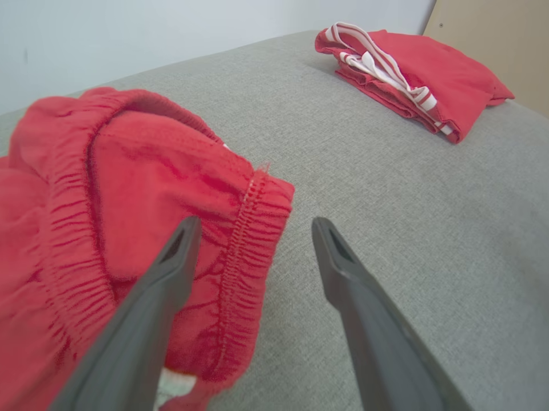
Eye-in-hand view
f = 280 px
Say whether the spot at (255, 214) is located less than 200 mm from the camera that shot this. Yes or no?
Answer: Yes.
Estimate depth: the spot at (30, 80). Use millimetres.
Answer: 392
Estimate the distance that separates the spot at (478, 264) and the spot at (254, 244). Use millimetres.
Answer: 181
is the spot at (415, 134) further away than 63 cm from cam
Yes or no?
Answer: No.
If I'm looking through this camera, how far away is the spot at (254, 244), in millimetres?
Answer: 107
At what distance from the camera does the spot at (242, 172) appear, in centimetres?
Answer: 11.1
